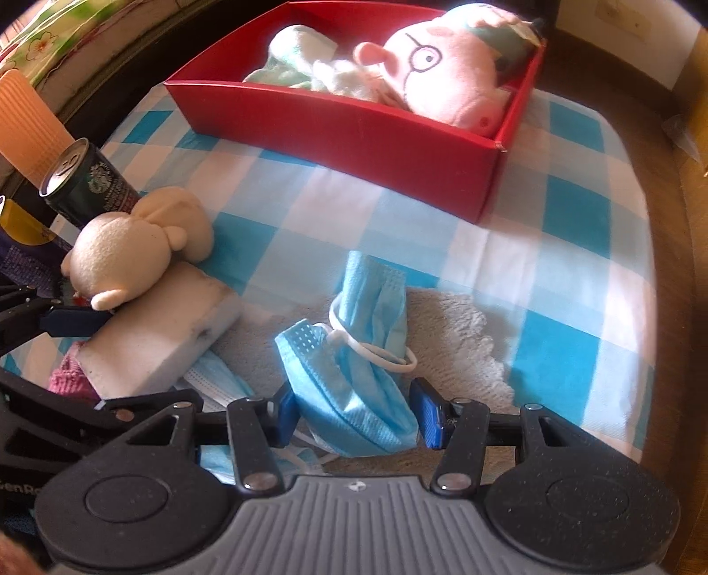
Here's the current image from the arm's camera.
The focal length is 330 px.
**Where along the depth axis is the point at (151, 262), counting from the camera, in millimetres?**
158 millimetres.

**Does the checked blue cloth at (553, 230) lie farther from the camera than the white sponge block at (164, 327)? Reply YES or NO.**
YES.

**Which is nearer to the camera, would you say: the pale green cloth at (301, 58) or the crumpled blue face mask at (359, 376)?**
The crumpled blue face mask.

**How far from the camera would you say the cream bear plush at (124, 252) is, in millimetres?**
146 millimetres.

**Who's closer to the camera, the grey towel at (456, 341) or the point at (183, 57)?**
The grey towel at (456, 341).

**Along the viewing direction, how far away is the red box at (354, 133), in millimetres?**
175 millimetres.

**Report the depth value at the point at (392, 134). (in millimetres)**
161 millimetres.

